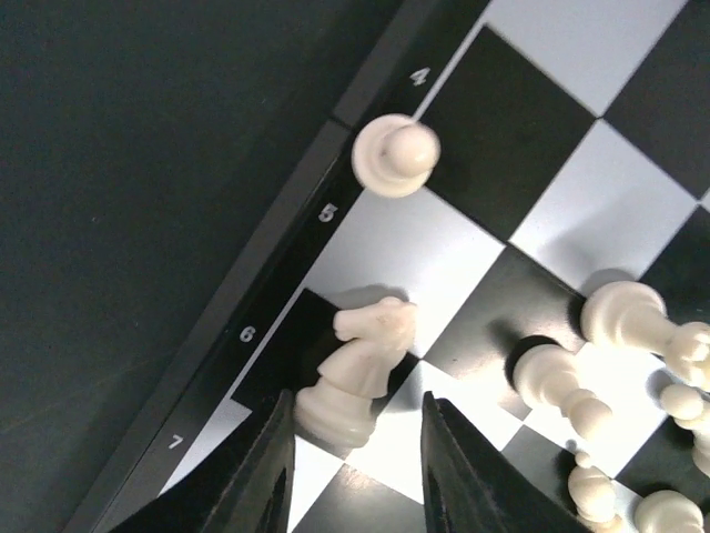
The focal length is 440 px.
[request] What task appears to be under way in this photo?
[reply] A gripper appears to be picking up or placing a white knight on a chessboard.
[request] Between the spot at column 111, row 405 and the spot at column 304, row 403, what's closest to the camera?
[reply] spot at column 304, row 403
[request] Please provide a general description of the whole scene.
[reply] A chequered board with numbers along its border lies diagonally across the view, beside a plain dark surface. Two dark gripper fingers at the bottom edge are positioned around a white horse-headed piece. A white pawn stands near the border, and several other white pieces are grouped at the lower right.
[request] distance camera the white pawn at column 396, row 153
I need it in centimetres. A rough figure will do. Leave out the unit.
[reply] 7
[request] Need depth of the white knight at column 361, row 366 from the camera. I need it in centimetres. A rough figure will do. Leave out the unit.
[reply] 9
[request] Estimate depth: the spot at column 144, row 313. I need it in centimetres. A rough figure will do. Leave out the unit.
[reply] 11
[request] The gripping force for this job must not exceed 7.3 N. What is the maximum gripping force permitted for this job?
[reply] 7.3 N
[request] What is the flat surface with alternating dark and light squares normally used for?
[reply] It is normally used for playing board games such as chess.
